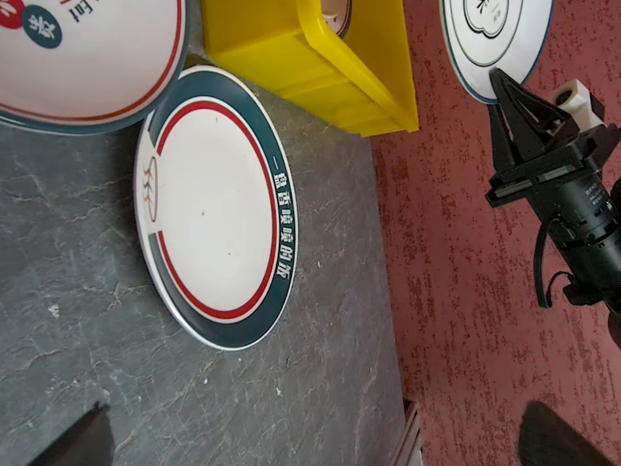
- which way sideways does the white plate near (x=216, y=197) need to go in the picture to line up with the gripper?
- Right
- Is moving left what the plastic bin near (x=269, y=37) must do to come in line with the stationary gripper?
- No
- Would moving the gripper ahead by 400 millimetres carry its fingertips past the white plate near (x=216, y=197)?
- Yes
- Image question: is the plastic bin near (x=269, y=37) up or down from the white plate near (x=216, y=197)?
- Up
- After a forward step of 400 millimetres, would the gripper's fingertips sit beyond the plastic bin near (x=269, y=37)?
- Yes
